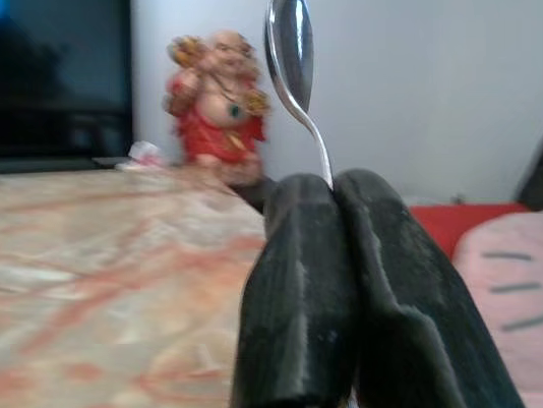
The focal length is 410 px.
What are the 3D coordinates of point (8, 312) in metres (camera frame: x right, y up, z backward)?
(-0.236, -0.097, -0.371)

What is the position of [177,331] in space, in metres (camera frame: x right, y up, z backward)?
(-0.084, -0.113, -0.371)

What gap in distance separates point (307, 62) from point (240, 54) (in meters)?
1.24

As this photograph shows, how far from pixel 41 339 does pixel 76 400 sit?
0.08m

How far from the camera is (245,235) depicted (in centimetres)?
58.0

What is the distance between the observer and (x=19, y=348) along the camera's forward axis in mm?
330

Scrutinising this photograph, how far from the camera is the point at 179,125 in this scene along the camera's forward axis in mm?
1275

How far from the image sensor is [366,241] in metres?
0.07

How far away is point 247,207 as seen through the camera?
707 mm

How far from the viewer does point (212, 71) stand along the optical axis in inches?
49.55

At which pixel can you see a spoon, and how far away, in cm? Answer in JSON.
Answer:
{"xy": [291, 39], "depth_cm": 11.8}

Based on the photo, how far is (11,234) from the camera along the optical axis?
0.52 meters

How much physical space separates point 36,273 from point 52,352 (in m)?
0.14

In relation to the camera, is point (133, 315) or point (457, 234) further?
point (457, 234)

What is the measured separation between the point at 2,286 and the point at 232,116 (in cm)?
94.0

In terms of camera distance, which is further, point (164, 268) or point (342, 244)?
point (164, 268)

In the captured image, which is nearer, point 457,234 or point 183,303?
point 183,303

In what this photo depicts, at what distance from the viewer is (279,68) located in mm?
115
